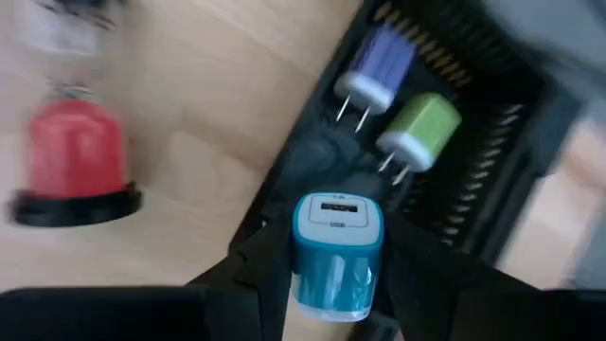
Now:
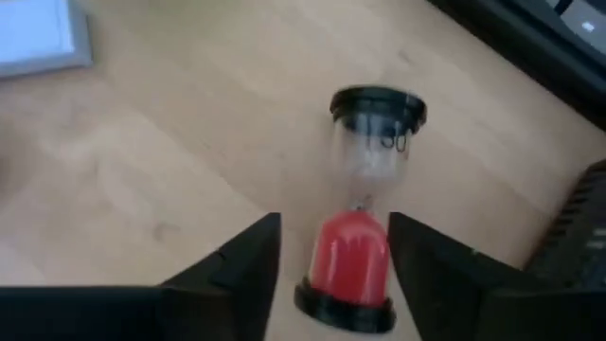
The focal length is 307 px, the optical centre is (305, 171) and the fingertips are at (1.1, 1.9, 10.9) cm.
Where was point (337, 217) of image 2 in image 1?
[47, 108]
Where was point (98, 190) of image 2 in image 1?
out of view
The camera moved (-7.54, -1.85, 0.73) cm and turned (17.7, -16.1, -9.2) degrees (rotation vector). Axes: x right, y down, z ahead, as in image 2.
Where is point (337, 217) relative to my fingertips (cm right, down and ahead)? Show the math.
In image 1: (47, 108)
Lens distortion: small
With the camera's turn undone = (47, 108) rotated by (-17.7, 16.1, 9.2) degrees = (177, 179)
Disparity in x = 177 − 337 = -160 px
Pixels from centre = 177 − 305 = -128 px
Depth = (focal length × move right − pixels from centre × move ahead) ÷ disparity = (307 × (-7.54) − (-128) × 0.73) ÷ (-160) = (-2314.78 − (-93.44)) ÷ (-160) = -2221.34 ÷ (-160) = 13.9 cm
Right of the camera = (x − centre x) × depth ÷ focal length = (337 − 305) × 13.9 ÷ 307 = 1.4 cm
Down from the camera = (y − centre y) × depth ÷ focal length = (217 − 171) × 13.9 ÷ 307 = 2.1 cm
From the fingertips = (right, down, depth) − fingertips = (1.4, 2.1, 13.9) − (1.1, 1.9, 10.9) = (0.3, 0.2, 3.0) cm
Is that point where the fingertips would close? no
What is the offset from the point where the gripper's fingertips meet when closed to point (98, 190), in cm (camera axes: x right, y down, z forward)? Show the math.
In image 1: out of view, so can't triangulate
Depth by eye ≈ 16.6 cm
Right of the camera = (x − centre x) × depth ÷ focal length = (98 − 305) × 16.6 ÷ 307 = -11.2 cm
Down from the camera = (y − centre y) × depth ÷ focal length = (190 − 171) × 16.6 ÷ 307 = 1.0 cm
From the fingertips = (right, down, depth) − fingertips = (-11.2, 1.0, 16.6) − (1.1, 1.9, 10.9) = (-12.3, -0.9, 5.7) cm
Is that point where the fingertips would close? no
